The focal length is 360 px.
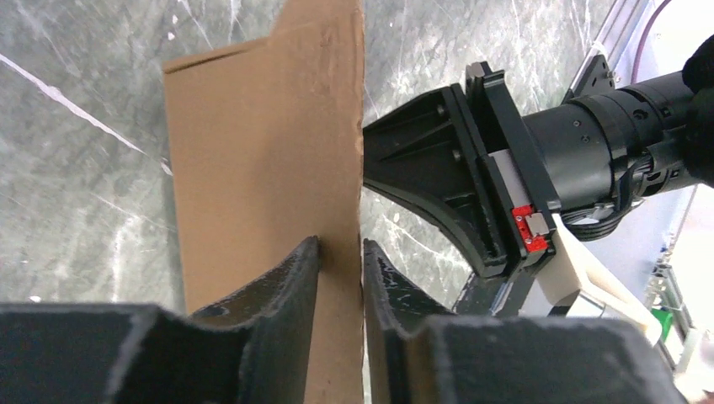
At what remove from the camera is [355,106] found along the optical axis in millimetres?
138

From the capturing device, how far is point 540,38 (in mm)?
439

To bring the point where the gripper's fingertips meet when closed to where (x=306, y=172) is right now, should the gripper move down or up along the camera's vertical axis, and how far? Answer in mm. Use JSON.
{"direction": "up", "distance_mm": 31}

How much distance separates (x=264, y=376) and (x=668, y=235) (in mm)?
973

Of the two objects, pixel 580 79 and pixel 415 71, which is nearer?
pixel 415 71

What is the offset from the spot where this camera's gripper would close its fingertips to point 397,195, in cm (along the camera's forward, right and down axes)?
(4.6, 2.8, -2.2)

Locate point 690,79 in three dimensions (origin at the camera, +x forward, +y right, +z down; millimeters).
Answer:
(166, 154, -58)

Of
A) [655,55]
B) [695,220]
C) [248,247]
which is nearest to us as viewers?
[248,247]

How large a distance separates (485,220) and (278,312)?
11.4cm

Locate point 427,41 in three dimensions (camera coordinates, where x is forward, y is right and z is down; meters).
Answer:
(0.341, 0.067, -0.153)

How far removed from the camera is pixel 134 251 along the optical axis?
0.228 meters

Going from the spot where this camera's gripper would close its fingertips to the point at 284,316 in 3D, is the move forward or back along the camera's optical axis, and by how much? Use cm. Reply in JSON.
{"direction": "back", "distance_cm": 6.7}

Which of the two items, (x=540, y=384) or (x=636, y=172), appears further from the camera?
(x=636, y=172)

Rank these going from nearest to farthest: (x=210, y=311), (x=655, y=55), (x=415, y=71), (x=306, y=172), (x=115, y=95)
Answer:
(x=210, y=311) → (x=306, y=172) → (x=115, y=95) → (x=415, y=71) → (x=655, y=55)

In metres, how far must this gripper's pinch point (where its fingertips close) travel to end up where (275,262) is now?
0.040

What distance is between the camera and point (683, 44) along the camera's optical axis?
0.618 meters

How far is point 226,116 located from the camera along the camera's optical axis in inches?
7.19

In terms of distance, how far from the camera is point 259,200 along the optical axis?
174 mm

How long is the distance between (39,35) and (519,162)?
25.3 cm

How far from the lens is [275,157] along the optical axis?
0.165 meters

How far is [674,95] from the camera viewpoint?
0.543 feet

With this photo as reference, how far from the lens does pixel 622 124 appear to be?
165mm

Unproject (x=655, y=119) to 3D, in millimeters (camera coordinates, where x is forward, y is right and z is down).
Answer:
(164, 136, -39)

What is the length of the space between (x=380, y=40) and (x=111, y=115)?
0.212 metres

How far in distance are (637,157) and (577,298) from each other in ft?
0.258

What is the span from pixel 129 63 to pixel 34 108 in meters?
0.054

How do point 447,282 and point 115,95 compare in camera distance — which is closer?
point 115,95
